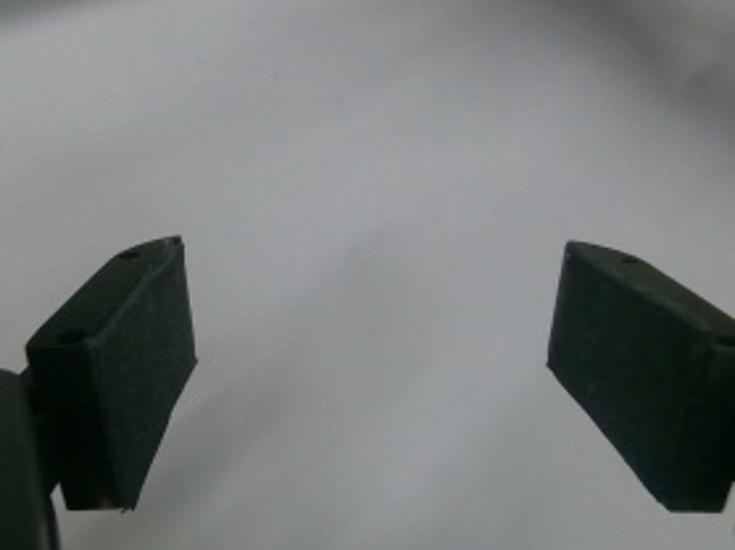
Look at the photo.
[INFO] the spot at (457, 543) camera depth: 5.4in
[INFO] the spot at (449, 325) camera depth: 6.6in
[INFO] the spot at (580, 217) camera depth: 8.2in
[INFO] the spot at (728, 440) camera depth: 3.1in
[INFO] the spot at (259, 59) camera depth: 7.7in
